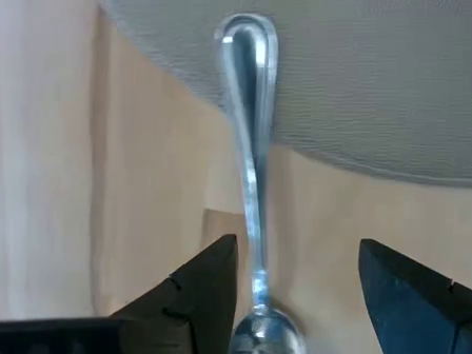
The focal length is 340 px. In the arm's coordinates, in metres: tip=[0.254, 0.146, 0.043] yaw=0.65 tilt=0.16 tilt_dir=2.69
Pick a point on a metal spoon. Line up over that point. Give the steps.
Metal spoon: at (267, 349)
Going straight down, the gripper lands at: (302, 216)
Offset right in the picture ≈ -0.016 m
Offset up in the picture ≈ -0.068 m
Picture right, in the arm's axes = (cos(yaw), sin(yaw)) = (cos(0.65), sin(0.65)) = (0.796, 0.605)
Picture up, in the arm's axes = (-sin(yaw), cos(yaw)) = (-0.605, 0.796)
Move = offset right × picture right + offset up × picture up = -0.016 × (0.796, 0.605) + (-0.068) × (-0.605, 0.796) = (0.028, -0.064) m
Target = tip + move = (0.254, 0.146) + (0.028, -0.064) = (0.282, 0.082) m
Distance to move = √(0.028² + (-0.064)²) = 0.070 m
Lined up to begin with (within 0.02 m)? 0.070 ≥ 0.02, so no
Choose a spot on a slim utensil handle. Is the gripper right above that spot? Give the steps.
Slim utensil handle: at (246, 37)
Going straight down, the gripper lands at: (302, 216)
Offset right in the picture ≈ -0.022 m
Offset up in the picture ≈ 0.073 m
Picture right, in the arm's axes = (cos(yaw), sin(yaw)) = (cos(0.65), sin(0.65)) = (0.796, 0.605)
Picture up, in the arm's axes = (-sin(yaw), cos(yaw)) = (-0.605, 0.796)
Move = offset right × picture right + offset up × picture up = -0.022 × (0.796, 0.605) + 0.073 × (-0.605, 0.796) = (-0.062, 0.045) m
Target = tip + move = (0.254, 0.146) + (-0.062, 0.045) = (0.192, 0.191) m
Distance to move = √((-0.062)² + 0.045²) = 0.077 m
Lined up (within 0.02 m)? 0.077 ≥ 0.02, so no
